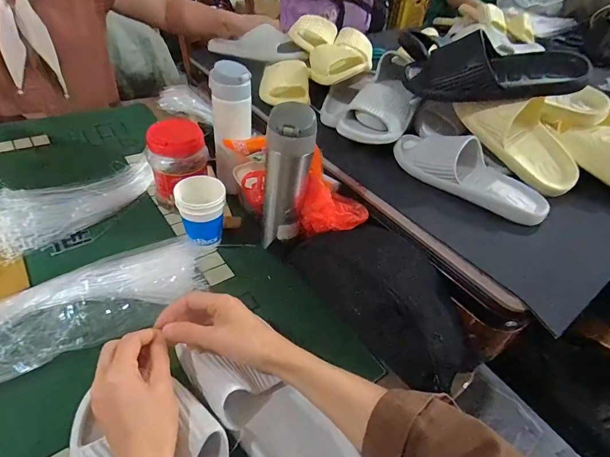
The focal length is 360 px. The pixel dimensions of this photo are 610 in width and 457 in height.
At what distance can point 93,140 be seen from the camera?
31.66 inches

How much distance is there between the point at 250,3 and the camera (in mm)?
1711

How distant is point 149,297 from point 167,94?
632 mm

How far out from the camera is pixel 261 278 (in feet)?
1.797

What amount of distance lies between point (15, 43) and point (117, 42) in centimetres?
47.7

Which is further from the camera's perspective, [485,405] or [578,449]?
[485,405]

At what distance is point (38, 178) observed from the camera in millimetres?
695

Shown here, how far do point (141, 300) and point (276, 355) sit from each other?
0.219 meters

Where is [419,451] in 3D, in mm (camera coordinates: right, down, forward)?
(93, 182, 292)

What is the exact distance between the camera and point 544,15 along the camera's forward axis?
2.132m

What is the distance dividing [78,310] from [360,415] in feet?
1.191

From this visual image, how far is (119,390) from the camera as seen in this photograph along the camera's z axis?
1.012 ft

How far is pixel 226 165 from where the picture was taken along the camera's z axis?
25.64 inches

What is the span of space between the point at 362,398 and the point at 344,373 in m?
0.030

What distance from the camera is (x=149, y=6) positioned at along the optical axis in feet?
3.189

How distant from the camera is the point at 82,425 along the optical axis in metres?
0.341

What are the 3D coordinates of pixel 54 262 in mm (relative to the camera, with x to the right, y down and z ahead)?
(-371, 51, 533)

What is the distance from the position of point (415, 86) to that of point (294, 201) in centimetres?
33.8

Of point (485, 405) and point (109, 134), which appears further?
point (485, 405)

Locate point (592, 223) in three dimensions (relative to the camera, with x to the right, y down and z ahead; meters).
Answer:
(0.467, -0.009, 0.584)

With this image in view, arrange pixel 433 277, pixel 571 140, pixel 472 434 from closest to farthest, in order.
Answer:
1. pixel 472 434
2. pixel 433 277
3. pixel 571 140

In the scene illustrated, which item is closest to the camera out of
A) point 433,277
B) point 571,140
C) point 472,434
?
point 472,434

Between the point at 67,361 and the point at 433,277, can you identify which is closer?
the point at 67,361
